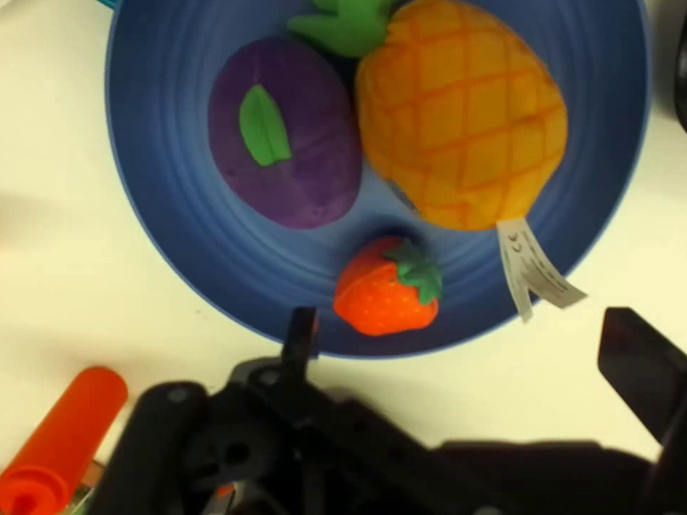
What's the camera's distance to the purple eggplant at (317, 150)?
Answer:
Approximately 218 millimeters.
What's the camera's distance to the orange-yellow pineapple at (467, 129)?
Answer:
Approximately 195 millimeters.
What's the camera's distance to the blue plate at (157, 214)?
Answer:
Approximately 274 millimeters.
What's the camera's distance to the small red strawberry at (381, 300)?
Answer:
Approximately 259 millimeters.
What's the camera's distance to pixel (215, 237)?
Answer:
Approximately 295 millimeters.
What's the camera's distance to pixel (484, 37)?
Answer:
Approximately 196 millimeters.
